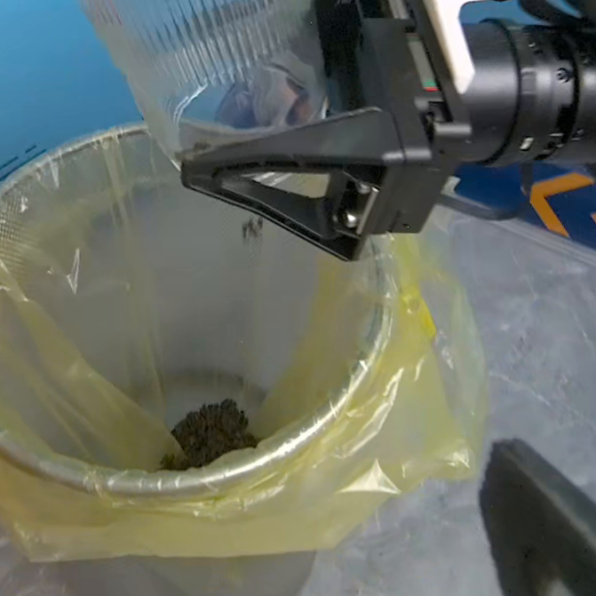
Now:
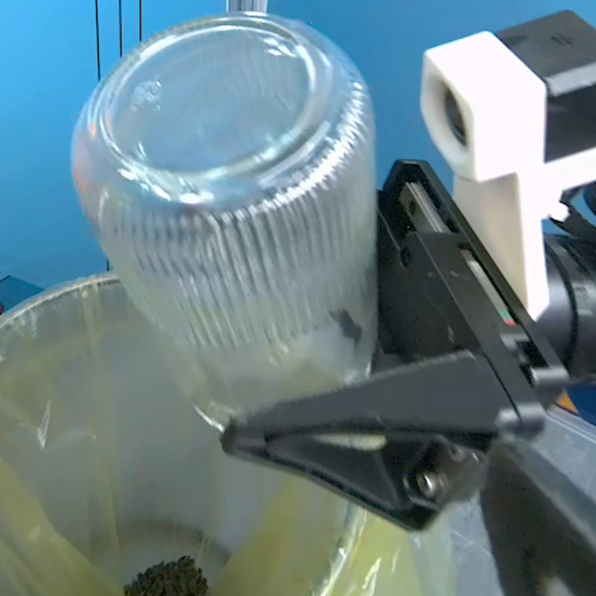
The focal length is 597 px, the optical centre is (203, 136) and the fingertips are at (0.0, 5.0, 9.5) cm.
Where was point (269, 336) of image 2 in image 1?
[212, 78]
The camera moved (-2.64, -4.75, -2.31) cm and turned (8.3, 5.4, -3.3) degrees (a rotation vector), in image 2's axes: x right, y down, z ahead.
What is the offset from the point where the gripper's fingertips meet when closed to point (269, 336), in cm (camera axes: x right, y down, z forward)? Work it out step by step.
Same point in image 1: (212, 78)
Lens distortion: small, but non-square pixels can throw off triangulation
Depth by eye ≈ 16.2 cm
Right of the camera ≈ 1.8 cm
Down from the camera ≈ 5.1 cm
From the fingertips = (right, down, depth) - fingertips = (1.8, 5.1, 16.2) - (0.0, 5.0, 9.5) = (1.8, 0.1, 6.7) cm
Is that point where the fingertips would close? no
